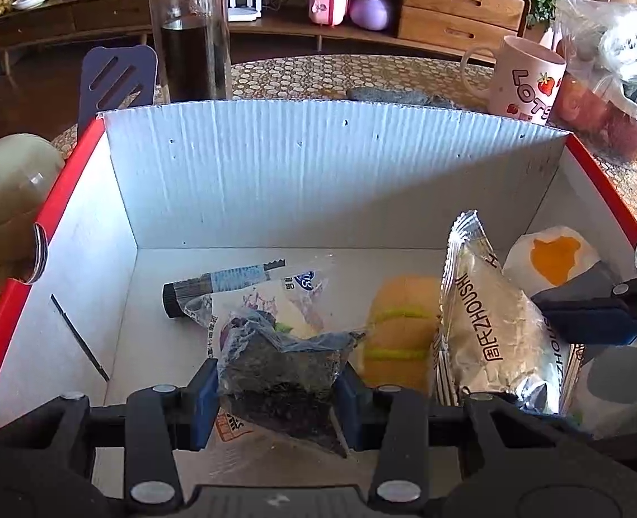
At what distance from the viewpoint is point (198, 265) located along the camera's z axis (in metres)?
0.259

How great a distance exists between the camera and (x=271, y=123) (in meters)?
0.208

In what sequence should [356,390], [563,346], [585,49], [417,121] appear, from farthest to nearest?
[585,49] > [417,121] > [563,346] > [356,390]

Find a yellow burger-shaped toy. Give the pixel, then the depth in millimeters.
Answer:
(399, 332), 191 millimeters

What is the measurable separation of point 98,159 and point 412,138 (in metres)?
0.166

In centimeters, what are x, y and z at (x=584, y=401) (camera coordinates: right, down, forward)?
(11.7, 6.0, 14.7)

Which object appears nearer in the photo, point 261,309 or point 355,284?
point 261,309

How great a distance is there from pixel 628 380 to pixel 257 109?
0.724ft

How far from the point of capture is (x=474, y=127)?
21.4 cm

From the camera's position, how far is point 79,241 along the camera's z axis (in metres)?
0.169

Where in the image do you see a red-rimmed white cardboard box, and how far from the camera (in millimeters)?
(337, 176), 235 millimeters

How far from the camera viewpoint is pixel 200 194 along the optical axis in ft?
0.774

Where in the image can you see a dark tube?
[220,282]

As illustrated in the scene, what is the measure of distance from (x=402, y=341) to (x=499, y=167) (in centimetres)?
12.5

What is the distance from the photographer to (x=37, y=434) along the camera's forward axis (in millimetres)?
69

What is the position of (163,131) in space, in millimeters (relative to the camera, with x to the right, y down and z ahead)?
(-81, -68, 203)

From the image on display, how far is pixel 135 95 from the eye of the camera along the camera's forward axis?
22.8 cm

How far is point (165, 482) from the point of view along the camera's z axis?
5.9 cm

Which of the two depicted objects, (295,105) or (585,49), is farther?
(585,49)

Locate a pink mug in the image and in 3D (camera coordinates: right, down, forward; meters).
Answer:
(528, 80), at (0.231, -0.191, 0.385)

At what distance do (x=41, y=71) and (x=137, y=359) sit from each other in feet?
6.880
